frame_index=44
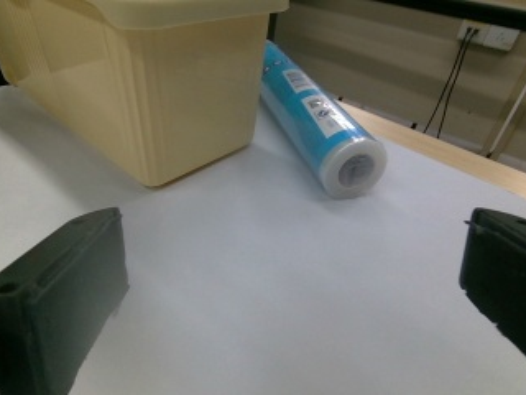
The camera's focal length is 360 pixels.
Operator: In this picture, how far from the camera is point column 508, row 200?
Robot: About 34.2 cm
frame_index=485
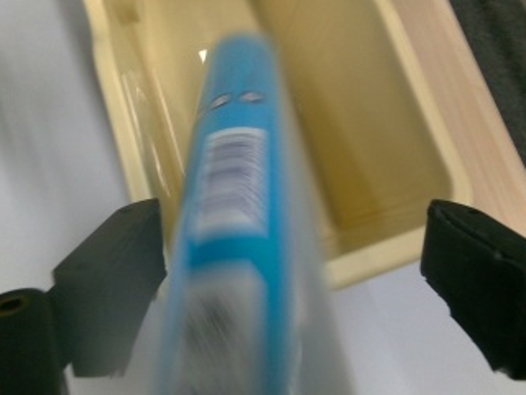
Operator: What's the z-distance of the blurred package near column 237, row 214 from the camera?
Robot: About 11.1 cm
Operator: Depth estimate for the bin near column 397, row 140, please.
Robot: About 22.0 cm
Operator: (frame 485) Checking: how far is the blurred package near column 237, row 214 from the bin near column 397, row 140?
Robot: About 14.7 cm
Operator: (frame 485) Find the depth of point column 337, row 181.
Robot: About 30.8 cm
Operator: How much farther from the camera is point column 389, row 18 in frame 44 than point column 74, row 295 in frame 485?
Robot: 133.3 cm
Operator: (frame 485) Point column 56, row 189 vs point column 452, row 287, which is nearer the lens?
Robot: Point column 452, row 287
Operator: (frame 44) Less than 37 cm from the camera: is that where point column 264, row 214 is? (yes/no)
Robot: Yes
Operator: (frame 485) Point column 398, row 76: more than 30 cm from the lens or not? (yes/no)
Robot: No
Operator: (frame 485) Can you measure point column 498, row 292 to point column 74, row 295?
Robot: About 8.2 cm
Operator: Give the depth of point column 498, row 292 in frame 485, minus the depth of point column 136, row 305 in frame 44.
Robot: -14.6 cm
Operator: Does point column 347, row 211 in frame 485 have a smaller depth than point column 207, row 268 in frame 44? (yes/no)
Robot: No
